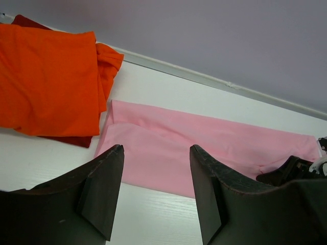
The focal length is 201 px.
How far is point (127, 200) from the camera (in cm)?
38.3
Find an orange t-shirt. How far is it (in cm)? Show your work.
Location: (46, 76)
Endpoints: (39, 136), (63, 32)
Span in pixels = sqrt((63 - 39)**2 + (136 - 32)**2) = 107 px
True span ~ 19.7 cm
Depth = focal length * true span / span in pixels = 201 * 19.7 / 107 = 37.0 cm
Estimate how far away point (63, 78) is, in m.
0.361
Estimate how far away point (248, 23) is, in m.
0.404
